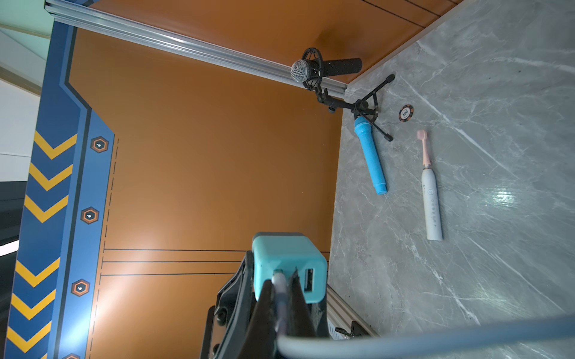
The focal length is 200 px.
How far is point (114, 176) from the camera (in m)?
0.611
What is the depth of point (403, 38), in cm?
54.6
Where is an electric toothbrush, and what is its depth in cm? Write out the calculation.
Pixel: (431, 198)
Edges: (423, 129), (435, 240)
Span in pixels = sqrt((435 - 423)^2 + (240 - 129)^2) = 112 px
Actual span ≈ 21.6 cm
Distance = focal length * actual span / span in pixels = 200 * 21.6 / 112 = 38.6 cm
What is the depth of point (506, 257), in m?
0.308
